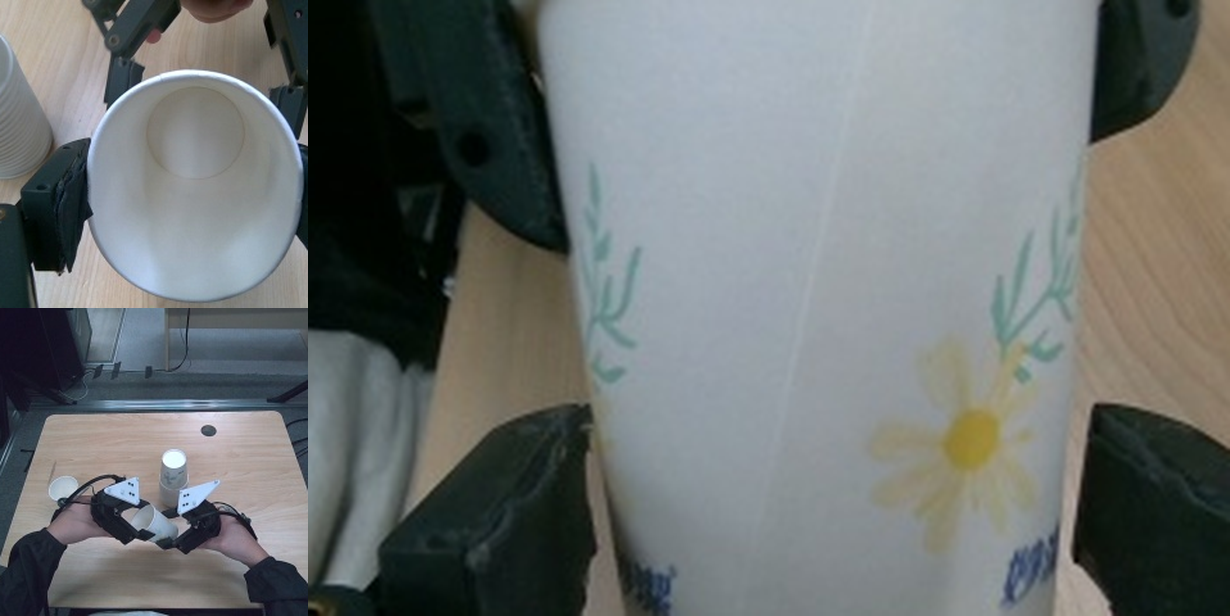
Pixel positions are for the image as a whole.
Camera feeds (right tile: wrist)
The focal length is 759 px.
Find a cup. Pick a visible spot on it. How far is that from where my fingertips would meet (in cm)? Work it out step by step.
Where the fingertips would meet: pixel (832, 457), depth ≈ 11.2 cm
Cup: pixel (821, 377), depth ≈ 7.1 cm
Ahead = object depth − fingertip depth = 7.1 − 11.2 = -4.1 cm
Right of the fingertips ≈ -0.4 cm
Down from the fingertips ≈ -1.0 cm
Total distance = √(ahead² + right² + down²) = √((-4.1)² + (-0.4)² + (-1.0)²) = 4.2 cm
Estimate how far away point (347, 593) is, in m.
0.067
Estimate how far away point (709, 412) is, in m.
0.074
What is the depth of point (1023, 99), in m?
0.067
